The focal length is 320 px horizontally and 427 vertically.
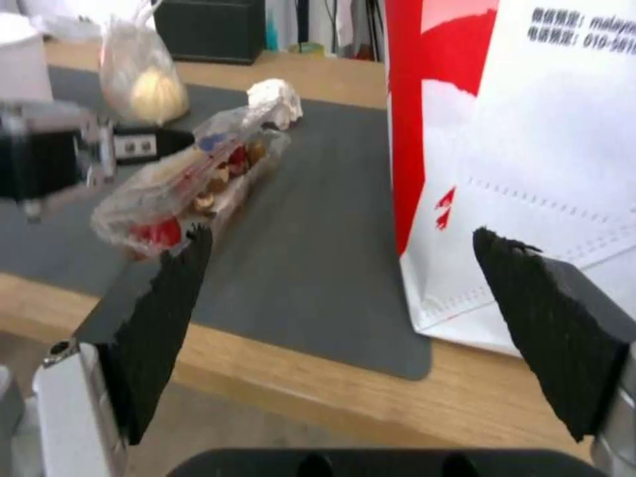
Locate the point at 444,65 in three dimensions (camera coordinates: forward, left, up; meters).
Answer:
(0.181, -0.071, 0.073)

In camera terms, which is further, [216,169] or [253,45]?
[253,45]

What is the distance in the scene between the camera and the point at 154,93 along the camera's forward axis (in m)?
0.44

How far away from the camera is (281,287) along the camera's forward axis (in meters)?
0.27

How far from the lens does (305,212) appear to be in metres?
0.34

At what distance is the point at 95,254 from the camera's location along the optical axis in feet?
0.94

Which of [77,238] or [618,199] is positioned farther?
[77,238]

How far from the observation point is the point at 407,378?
220 millimetres

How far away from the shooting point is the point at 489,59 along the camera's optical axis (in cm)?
16.3

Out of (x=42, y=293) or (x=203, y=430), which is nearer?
(x=42, y=293)

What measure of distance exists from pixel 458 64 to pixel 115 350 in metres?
0.18

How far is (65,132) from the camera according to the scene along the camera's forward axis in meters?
0.17

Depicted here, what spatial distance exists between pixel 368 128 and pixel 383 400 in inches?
13.42

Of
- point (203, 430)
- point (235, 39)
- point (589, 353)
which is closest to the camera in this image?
point (589, 353)

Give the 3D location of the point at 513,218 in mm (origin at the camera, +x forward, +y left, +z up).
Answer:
(186, -113, 9)

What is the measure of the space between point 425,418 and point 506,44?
0.17 metres

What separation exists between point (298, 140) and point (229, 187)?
14.5cm

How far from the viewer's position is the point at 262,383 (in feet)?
0.70

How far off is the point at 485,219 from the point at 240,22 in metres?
0.60

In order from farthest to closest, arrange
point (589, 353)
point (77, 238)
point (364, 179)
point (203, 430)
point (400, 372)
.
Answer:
point (203, 430) → point (364, 179) → point (77, 238) → point (400, 372) → point (589, 353)

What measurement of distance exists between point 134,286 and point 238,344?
158 mm

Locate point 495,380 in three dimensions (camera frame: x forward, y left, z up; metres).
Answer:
(0.221, -0.121, -0.074)

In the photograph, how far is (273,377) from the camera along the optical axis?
218 millimetres
